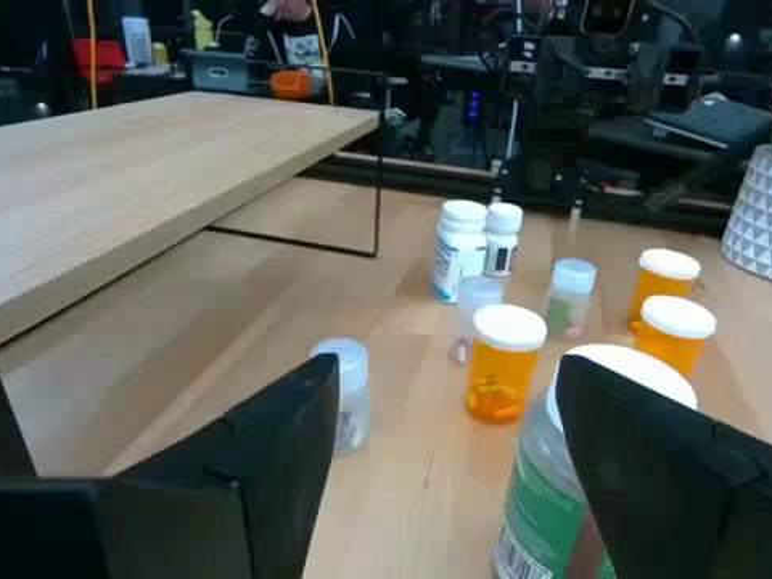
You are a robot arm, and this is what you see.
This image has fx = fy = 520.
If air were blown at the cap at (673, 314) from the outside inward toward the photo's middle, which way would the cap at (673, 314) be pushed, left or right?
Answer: Left.
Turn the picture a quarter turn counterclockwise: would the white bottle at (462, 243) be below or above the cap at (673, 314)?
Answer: Below.
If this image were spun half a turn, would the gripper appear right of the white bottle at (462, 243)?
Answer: Yes.
